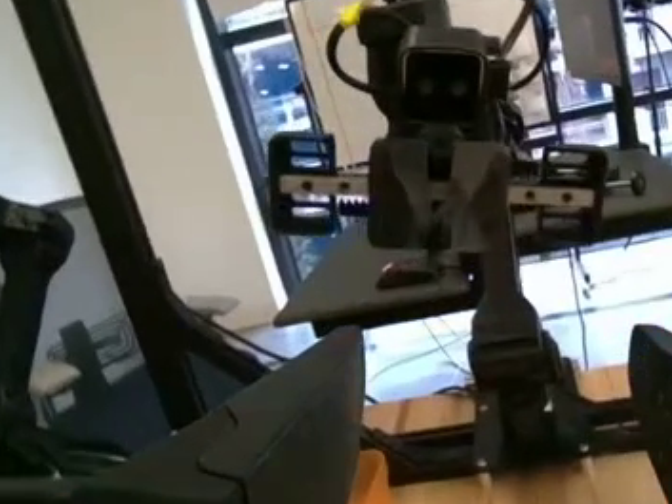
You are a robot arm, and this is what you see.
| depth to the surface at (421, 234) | 0.311 metres |
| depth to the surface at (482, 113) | 0.348 metres |
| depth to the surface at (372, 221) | 0.335 metres |
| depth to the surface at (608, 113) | 3.082 metres |
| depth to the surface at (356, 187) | 0.361 metres |
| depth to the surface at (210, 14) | 3.610 metres |
